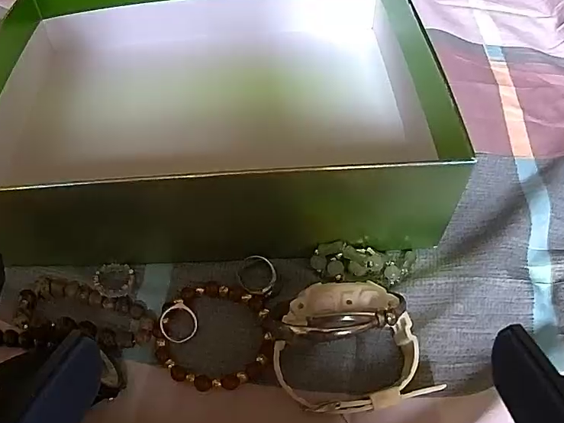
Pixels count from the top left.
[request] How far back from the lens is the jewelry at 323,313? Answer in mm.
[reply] Roughly 193mm from the viewpoint.
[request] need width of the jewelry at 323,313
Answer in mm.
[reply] I'd put it at 67mm.
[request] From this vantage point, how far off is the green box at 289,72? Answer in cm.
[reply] Looks like 32.8cm.
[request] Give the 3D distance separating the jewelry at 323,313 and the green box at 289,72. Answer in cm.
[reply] Just about 19.4cm.
